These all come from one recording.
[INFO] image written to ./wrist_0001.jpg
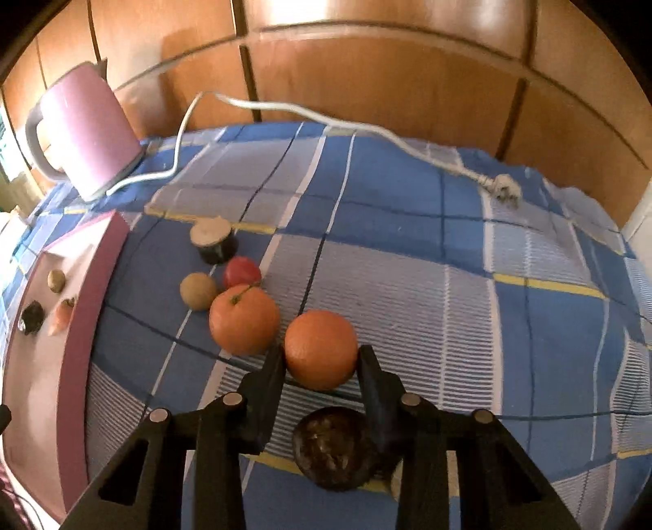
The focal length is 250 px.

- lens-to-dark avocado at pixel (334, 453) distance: 0.09 meters
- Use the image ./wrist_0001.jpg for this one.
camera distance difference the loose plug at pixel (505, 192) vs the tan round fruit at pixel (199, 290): 0.05 meters
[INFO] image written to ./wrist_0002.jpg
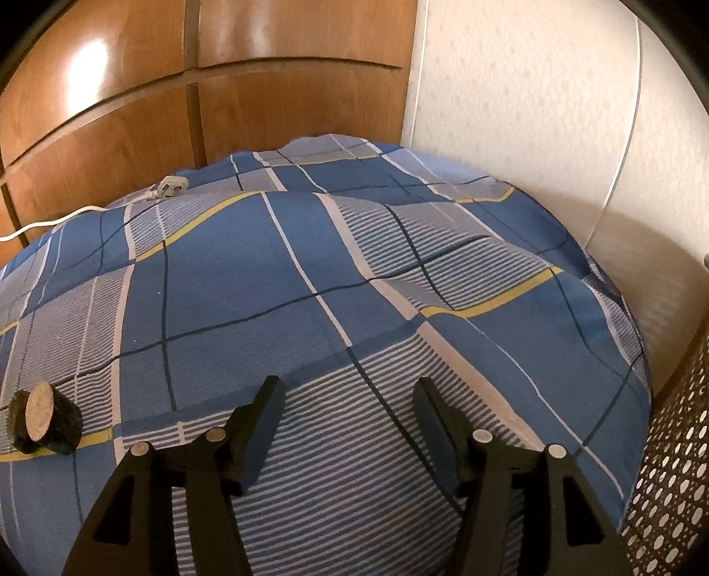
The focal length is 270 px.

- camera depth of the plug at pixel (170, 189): 0.24 meters
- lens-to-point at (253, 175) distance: 0.30 meters
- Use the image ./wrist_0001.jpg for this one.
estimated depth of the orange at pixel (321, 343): 0.10 meters
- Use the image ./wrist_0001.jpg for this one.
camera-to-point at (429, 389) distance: 0.13 meters
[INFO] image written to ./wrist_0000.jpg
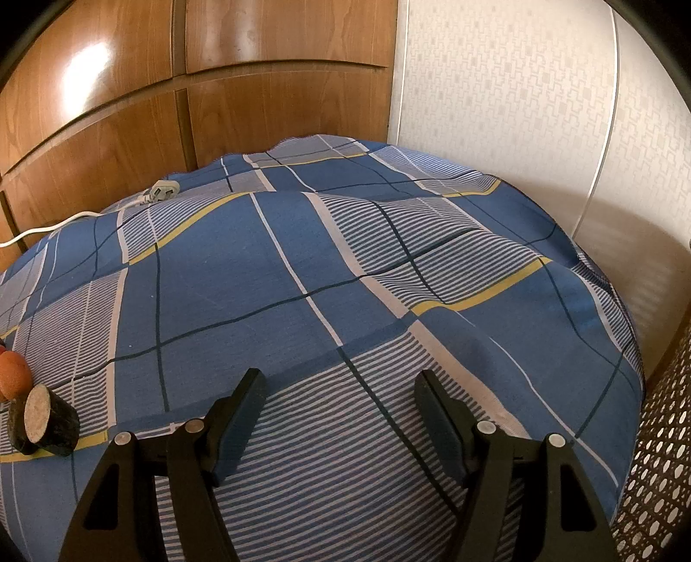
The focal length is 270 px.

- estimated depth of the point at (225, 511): 0.07 meters
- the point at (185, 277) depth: 0.17 meters
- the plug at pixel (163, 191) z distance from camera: 0.24 meters
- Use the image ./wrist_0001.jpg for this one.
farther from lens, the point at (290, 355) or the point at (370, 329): the point at (370, 329)
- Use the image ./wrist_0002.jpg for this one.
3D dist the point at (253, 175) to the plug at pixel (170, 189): 0.11 meters
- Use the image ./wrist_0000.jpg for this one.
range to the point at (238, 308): 0.15 meters
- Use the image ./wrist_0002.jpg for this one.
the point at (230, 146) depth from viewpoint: 0.35 meters
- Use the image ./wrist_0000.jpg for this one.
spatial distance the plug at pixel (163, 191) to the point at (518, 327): 0.37 meters
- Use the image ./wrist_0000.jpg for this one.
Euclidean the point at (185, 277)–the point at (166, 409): 0.10 meters
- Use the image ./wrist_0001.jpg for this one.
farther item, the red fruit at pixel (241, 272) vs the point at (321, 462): the red fruit at pixel (241, 272)
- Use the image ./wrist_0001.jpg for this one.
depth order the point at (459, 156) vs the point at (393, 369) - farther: the point at (459, 156)
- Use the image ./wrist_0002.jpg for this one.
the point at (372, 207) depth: 0.19 meters
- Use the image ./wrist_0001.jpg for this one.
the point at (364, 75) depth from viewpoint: 0.25 meters
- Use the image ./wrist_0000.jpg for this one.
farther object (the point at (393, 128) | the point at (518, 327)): the point at (393, 128)
